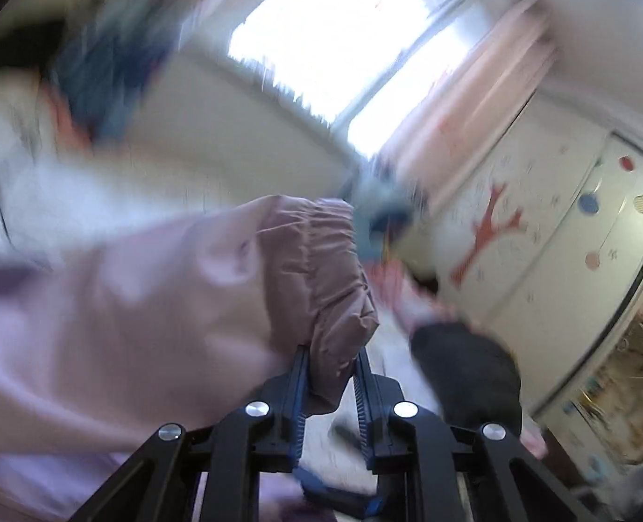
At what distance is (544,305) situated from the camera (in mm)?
1165

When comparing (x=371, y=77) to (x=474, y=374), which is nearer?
(x=474, y=374)

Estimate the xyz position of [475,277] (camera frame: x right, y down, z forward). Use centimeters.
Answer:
(86.5, 8.0, 145.7)

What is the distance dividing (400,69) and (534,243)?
1152 millimetres

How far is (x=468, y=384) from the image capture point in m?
0.480

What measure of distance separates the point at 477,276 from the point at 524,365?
566mm

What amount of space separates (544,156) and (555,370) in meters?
1.257

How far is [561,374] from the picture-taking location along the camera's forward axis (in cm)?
98.5

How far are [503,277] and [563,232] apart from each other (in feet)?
1.525

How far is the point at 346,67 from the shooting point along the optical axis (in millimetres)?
1060

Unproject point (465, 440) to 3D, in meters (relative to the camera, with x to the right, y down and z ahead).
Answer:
(0.042, 0.051, 0.064)

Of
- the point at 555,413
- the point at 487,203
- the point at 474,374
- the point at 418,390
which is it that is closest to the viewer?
the point at 474,374

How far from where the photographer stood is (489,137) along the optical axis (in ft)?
4.313

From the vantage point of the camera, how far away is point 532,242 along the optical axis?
50.46 inches

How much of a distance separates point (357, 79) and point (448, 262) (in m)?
1.115

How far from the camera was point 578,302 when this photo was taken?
1032mm

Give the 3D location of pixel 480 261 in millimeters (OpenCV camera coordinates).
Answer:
(899, -14, 1458)

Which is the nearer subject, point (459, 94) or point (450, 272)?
point (459, 94)

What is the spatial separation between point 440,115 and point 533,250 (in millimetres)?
881

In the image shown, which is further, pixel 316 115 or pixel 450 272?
pixel 450 272

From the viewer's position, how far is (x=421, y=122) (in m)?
1.098

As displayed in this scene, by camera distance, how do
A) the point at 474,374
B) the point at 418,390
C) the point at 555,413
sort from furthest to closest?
the point at 555,413 > the point at 418,390 > the point at 474,374

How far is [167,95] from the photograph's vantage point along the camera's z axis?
674mm
